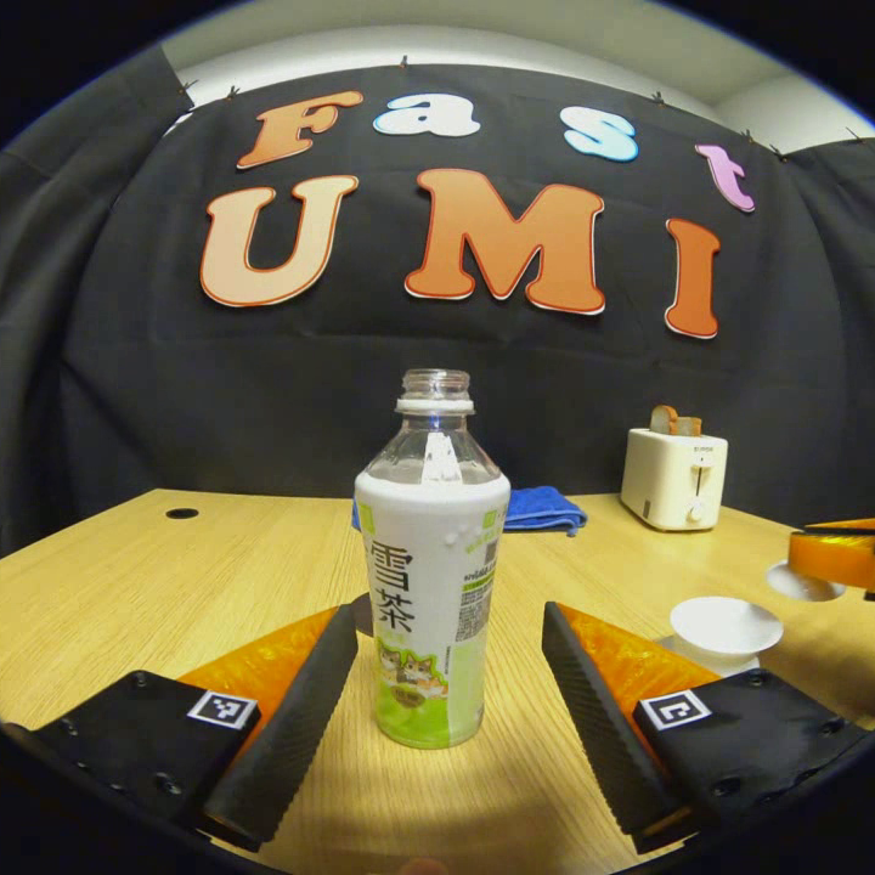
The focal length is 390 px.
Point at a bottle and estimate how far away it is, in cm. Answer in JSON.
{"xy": [434, 490], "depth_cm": 11.9}
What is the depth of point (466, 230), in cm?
53.6
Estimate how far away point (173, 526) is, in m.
0.405
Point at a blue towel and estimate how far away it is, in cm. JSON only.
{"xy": [537, 506], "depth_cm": 51.9}
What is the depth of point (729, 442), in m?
0.656
